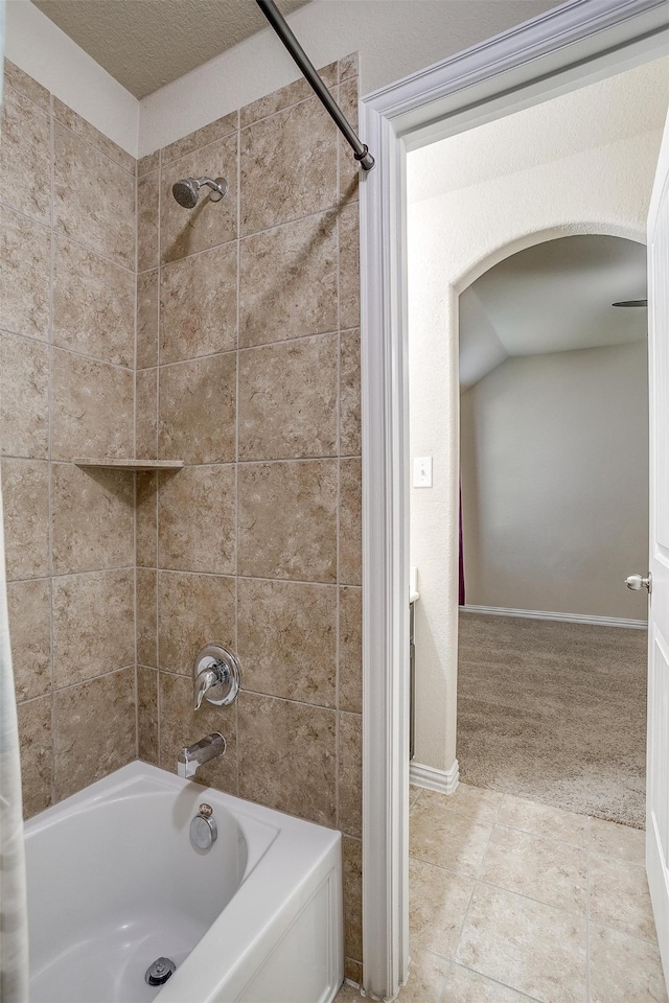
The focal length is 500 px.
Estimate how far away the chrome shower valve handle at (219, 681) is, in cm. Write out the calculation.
Edge pixels: (216, 645), (216, 706)
Real size ~ 17.3 cm
Size in pixels = 706 - 645 = 61 px
Depth = focal length * real size / size in pixels = 500 * 17.3 / 61 = 141.8 cm
